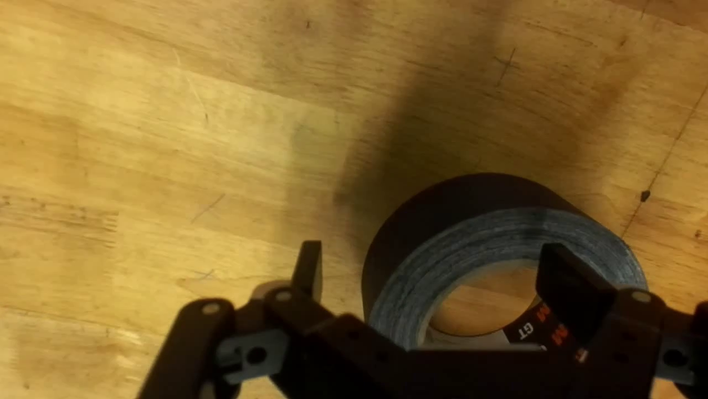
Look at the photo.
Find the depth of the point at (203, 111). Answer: 7.6 in
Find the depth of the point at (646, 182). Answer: 8.3 in
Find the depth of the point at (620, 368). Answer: 3.2 in
